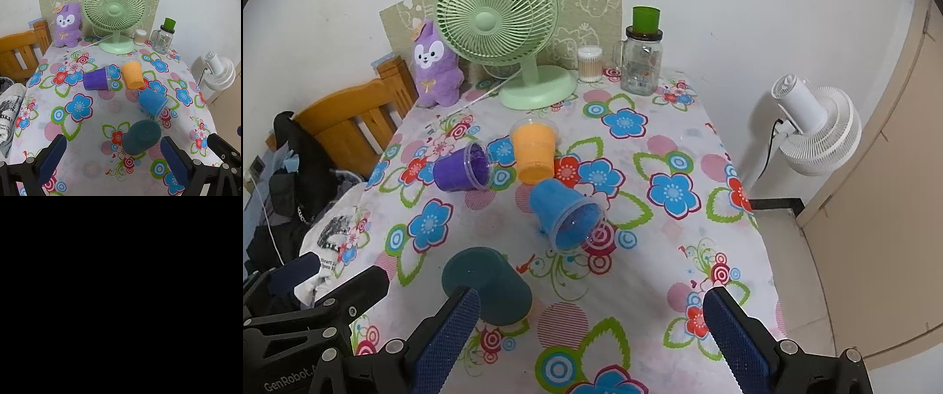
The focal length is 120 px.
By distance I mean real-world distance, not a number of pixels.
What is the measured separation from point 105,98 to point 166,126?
20.6 cm

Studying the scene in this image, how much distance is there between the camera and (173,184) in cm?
23.3

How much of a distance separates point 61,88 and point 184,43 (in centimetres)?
77.8

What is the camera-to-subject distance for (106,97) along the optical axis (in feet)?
1.20

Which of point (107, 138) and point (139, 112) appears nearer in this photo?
point (107, 138)

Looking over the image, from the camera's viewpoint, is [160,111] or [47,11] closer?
[160,111]

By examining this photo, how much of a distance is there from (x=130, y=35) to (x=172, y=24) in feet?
0.83

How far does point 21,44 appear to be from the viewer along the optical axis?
1.490 feet

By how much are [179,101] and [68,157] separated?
0.40m

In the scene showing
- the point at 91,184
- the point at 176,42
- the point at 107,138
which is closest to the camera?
the point at 91,184

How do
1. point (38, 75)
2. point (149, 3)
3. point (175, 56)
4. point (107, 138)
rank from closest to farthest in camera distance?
1. point (107, 138)
2. point (38, 75)
3. point (149, 3)
4. point (175, 56)

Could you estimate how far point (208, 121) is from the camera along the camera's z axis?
0.36m

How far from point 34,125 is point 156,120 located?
370 millimetres

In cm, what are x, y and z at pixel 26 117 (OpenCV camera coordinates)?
(-29.4, 6.1, 28.4)

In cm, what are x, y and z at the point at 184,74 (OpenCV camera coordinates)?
(30.3, -11.2, 49.4)

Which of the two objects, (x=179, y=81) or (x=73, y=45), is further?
(x=73, y=45)

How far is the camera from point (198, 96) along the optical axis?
42.6cm

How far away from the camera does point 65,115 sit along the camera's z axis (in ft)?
1.02

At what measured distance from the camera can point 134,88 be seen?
1.275 ft

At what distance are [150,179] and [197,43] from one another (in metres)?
0.86

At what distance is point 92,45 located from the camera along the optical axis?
0.53 metres

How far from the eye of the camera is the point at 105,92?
37.5cm

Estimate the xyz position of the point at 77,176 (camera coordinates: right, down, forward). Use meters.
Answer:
(-0.099, 0.189, 0.225)
